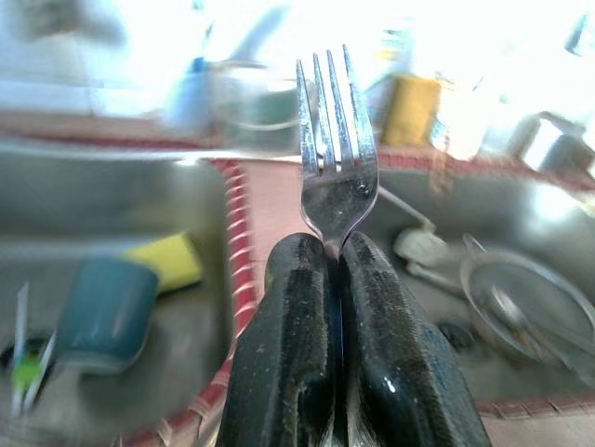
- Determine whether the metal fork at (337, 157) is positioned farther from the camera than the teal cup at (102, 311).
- No.
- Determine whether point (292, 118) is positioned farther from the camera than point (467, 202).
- No.
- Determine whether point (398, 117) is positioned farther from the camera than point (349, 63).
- Yes.
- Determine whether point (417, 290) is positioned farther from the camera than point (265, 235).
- Yes.
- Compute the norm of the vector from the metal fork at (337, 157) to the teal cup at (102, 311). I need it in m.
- 0.313 m.
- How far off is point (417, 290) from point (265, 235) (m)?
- 0.301 m.
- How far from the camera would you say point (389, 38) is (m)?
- 0.398 m.
